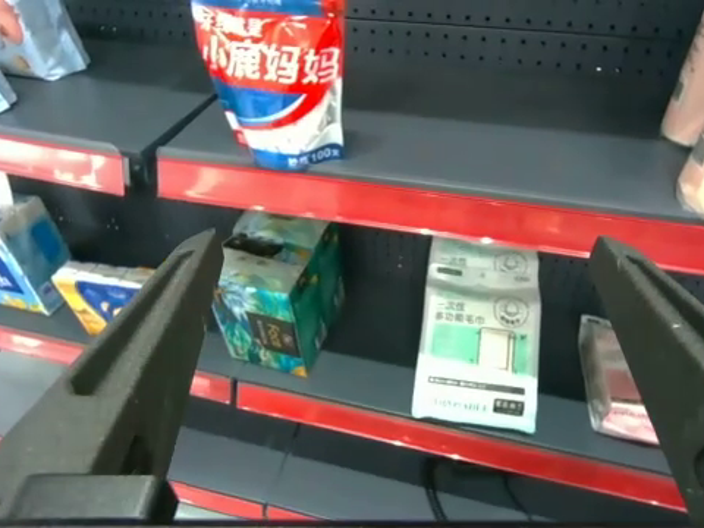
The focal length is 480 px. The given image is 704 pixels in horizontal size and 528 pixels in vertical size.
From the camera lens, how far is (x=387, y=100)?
55.3 cm

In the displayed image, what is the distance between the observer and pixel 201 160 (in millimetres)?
466

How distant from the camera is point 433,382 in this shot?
657mm

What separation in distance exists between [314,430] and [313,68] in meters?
0.80

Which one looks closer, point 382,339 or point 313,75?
point 313,75

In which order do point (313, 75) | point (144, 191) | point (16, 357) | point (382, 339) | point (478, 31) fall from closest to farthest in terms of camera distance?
1. point (313, 75)
2. point (144, 191)
3. point (478, 31)
4. point (382, 339)
5. point (16, 357)

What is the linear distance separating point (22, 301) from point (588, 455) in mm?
894

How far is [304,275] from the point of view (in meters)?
0.64

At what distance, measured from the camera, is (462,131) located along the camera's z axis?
1.623ft

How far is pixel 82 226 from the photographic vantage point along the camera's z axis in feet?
2.97

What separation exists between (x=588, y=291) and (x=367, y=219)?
20.13 inches

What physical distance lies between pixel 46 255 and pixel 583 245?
788 mm

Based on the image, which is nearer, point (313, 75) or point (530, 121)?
point (313, 75)

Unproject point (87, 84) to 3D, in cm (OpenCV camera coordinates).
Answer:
(-31.8, -21.7, 59.4)

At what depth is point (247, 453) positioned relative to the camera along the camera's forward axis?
0.97m

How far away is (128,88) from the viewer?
581mm

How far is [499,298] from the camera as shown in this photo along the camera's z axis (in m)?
0.69

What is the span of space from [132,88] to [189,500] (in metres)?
0.74

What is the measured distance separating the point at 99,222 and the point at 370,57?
23.05 inches

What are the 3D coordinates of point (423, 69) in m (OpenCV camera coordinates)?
(0.092, -0.247, 0.611)

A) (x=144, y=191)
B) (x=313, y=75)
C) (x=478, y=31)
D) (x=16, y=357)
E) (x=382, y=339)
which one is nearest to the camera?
(x=313, y=75)

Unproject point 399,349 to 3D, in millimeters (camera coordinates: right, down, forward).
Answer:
(77, 136, 754)

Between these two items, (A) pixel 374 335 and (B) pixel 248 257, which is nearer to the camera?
(B) pixel 248 257
